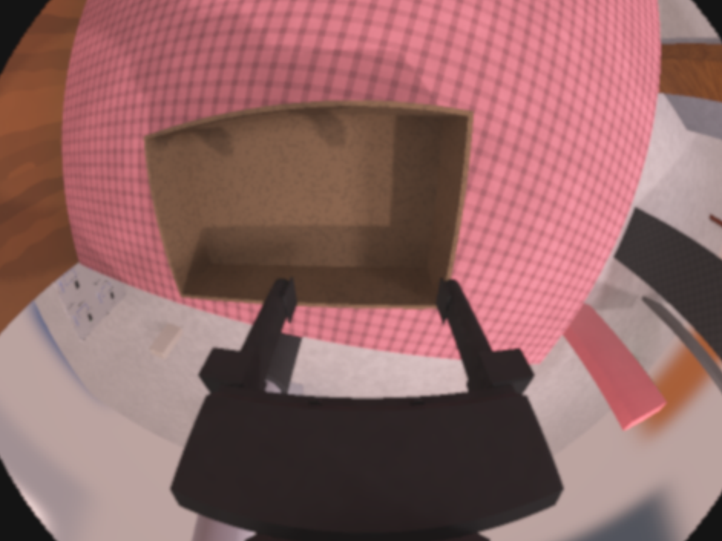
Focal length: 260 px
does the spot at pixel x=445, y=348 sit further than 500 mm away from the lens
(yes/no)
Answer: no
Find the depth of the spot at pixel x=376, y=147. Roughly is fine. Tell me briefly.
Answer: Around 217 mm.
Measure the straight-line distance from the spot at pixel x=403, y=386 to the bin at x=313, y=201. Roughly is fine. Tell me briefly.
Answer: Around 1568 mm, point to point.
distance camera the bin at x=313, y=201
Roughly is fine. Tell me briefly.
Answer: Around 244 mm.
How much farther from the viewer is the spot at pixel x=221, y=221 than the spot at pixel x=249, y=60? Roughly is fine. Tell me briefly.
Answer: That's about 81 mm.
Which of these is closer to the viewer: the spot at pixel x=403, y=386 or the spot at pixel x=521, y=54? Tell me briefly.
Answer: The closer one is the spot at pixel x=521, y=54.
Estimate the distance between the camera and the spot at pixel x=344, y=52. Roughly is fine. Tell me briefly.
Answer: Approximately 174 mm.
